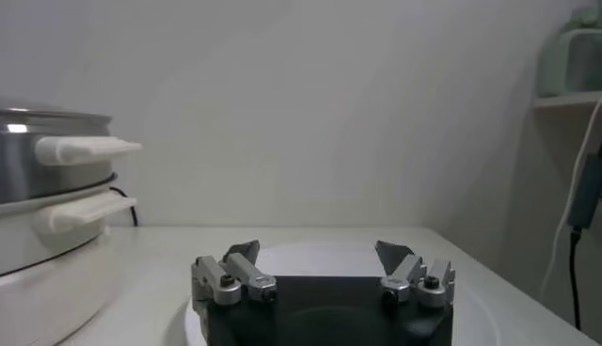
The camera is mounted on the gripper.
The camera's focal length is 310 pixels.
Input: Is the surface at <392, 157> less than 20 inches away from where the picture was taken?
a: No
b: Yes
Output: a
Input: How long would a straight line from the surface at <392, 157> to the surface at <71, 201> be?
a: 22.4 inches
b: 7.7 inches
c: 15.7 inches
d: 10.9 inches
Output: a
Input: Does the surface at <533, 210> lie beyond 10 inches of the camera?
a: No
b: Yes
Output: b
